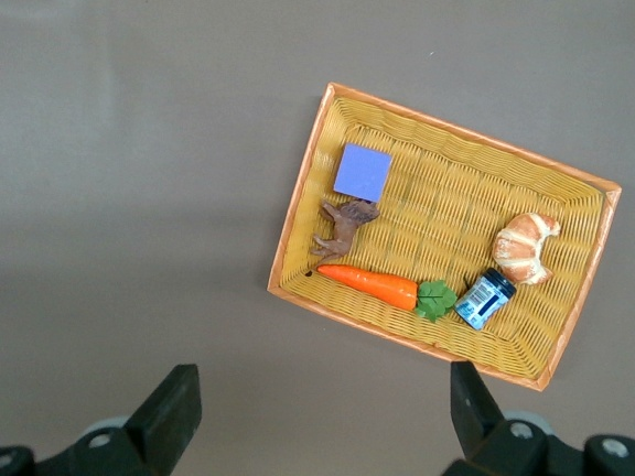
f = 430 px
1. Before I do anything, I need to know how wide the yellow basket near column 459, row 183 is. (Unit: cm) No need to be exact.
39 cm
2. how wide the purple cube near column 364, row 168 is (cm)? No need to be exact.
6 cm
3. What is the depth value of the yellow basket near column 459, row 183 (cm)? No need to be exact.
58 cm
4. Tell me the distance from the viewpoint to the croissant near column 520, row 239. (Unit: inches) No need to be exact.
21 in
